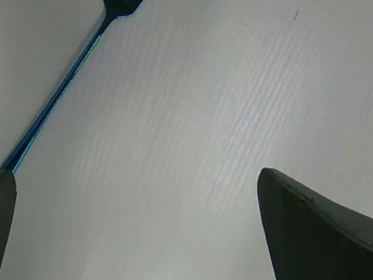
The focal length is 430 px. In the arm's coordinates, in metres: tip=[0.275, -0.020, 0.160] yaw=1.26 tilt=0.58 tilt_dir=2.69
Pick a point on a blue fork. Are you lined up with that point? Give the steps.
Blue fork: pixel (89, 54)
Where the gripper would land: (117, 92)
Error right in the image ≈ -0.019 m
Error up in the image ≈ 0.026 m
Image right, in the arm's axes = (cos(yaw), sin(yaw)) = (cos(1.26), sin(1.26)) = (0.306, 0.952)
Image up, in the arm's axes = (-sin(yaw), cos(yaw)) = (-0.952, 0.306)
Move = error right × image right + error up × image up = -0.019 × (0.306, 0.952) + 0.026 × (-0.952, 0.306) = (-0.031, -0.010) m
Goal = tip + move = (0.275, -0.020) + (-0.031, -0.010) = (0.244, -0.030) m
Length of the move = √((-0.031)² + (-0.010)²) = 0.033 m
Lined up (within 0.02 m)? 0.033 ≥ 0.02, so no
